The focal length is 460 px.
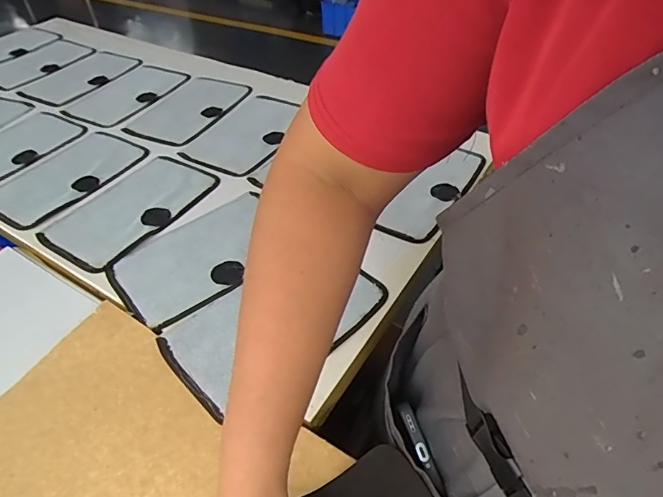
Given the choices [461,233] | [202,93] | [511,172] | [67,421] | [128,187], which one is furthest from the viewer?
[202,93]

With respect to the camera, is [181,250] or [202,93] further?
[202,93]

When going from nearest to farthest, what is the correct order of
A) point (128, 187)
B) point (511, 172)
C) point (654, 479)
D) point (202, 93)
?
point (654, 479) < point (511, 172) < point (128, 187) < point (202, 93)

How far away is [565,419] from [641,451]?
0.078 feet

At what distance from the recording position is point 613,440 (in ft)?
0.464

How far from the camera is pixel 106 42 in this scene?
40.28 inches

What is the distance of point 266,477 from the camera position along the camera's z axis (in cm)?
25.3

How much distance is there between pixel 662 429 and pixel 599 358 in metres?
0.024

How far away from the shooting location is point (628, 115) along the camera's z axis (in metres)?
0.132

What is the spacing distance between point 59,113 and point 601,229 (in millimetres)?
933

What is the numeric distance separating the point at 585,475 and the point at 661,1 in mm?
146

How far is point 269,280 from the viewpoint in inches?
10.71

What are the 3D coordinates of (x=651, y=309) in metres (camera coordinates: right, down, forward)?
(0.090, 0.017, 0.129)

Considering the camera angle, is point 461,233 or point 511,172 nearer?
point 511,172

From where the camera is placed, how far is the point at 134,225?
602 mm

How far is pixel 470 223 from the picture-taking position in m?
0.198

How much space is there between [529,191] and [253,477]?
20.5 cm

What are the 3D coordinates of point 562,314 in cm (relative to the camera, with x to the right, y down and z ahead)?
(7.6, 2.2, 15.1)

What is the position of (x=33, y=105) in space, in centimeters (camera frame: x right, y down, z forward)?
(-55.0, -26.3, 84.4)

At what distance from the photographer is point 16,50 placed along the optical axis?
1.015m

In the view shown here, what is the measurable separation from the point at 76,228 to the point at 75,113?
1.113ft

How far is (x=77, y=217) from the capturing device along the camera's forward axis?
2.015ft

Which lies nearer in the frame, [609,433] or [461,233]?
[609,433]
